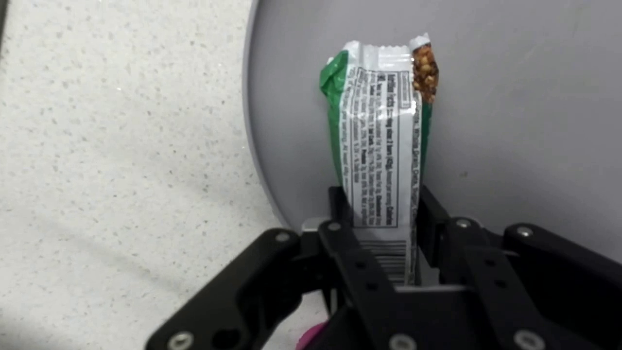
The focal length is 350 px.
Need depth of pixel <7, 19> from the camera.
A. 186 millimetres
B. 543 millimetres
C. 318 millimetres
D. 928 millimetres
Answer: A.
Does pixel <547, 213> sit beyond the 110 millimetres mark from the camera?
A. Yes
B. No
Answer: A.
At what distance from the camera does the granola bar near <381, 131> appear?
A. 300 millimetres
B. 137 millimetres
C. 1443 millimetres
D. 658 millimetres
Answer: B.
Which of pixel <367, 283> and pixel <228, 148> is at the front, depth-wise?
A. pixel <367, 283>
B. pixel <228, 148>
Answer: A.
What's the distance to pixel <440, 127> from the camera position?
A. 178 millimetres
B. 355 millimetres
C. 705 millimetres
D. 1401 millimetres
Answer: A.
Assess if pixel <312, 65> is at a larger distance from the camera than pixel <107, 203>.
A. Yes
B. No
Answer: B.
